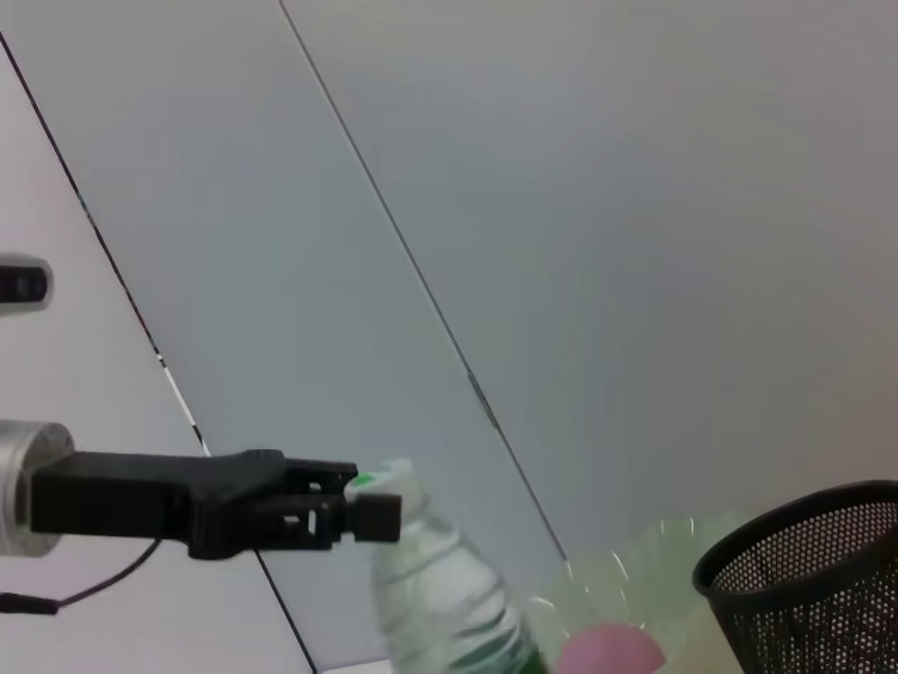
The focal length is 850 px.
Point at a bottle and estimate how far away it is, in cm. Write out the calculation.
Position in the image: (446, 617)
Opposite edges: (375, 608), (483, 560)
Apparent size = √((483 - 375)² + (608 - 560)²) = 118 px
Real size ≈ 4.9 cm
Distance = focal length × real size / apparent size = 850 × 4.9 / 118 = 35.3 cm
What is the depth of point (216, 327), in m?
0.846
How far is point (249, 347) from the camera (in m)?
0.823
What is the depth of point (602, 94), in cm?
51.6
